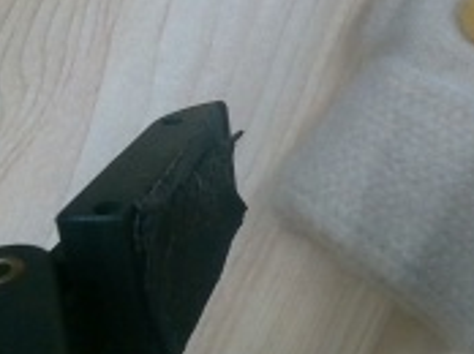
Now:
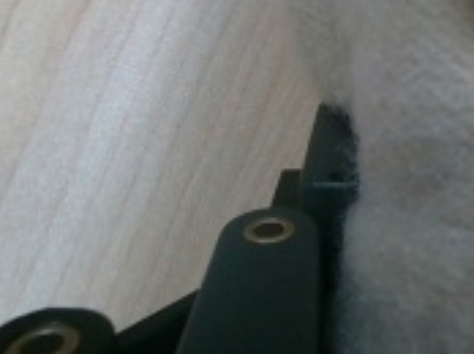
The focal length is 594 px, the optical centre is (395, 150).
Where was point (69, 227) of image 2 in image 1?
[266, 114]
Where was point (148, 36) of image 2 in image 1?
out of view
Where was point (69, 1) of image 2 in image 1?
out of view
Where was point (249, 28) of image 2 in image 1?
out of view
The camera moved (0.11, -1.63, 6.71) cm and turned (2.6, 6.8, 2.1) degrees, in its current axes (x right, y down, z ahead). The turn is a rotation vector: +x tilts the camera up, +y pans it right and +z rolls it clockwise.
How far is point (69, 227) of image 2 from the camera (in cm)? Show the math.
In image 1: (266, 114)
Lens distortion: small
With the camera's turn undone = (266, 114) rotated by (-2.6, -6.8, -2.1) degrees = (189, 146)
Parallax in x = 189 − 69 = 120 px
Pixels from centre = 189 − 395 = -206 px
Depth = (focal length × move right − pixels from centre × move ahead) ÷ parallax = (594 × 0.11 − (-206) × 6.71) ÷ 120 = (65.34 − (-1382.26)) ÷ 120 = 1447.6 ÷ 120 = 12.1 cm
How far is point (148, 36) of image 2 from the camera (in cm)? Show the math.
In image 1: out of view, so can't triangulate
Depth ≈ 13.2 cm
